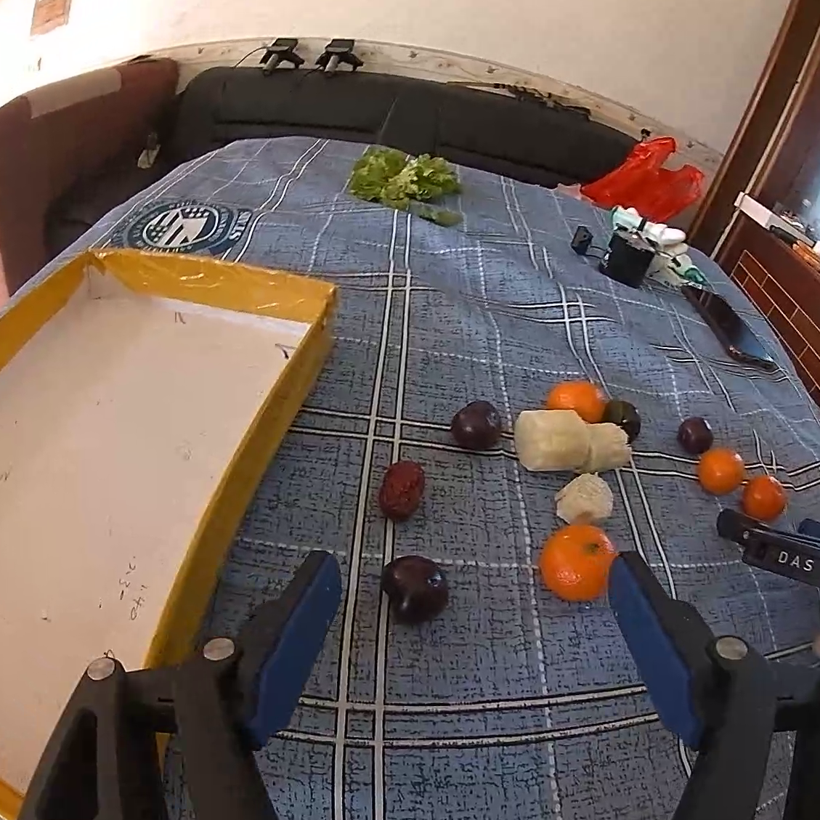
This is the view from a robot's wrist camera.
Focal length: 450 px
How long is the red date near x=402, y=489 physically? Roughly 3.1 cm
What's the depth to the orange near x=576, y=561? Roughly 19.2 cm
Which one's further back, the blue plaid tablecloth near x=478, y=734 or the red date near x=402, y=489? The red date
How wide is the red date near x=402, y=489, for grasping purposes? Roughly 2.1 cm
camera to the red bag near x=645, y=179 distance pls Roughly 104.4 cm
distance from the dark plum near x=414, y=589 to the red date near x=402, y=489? Roughly 5.3 cm
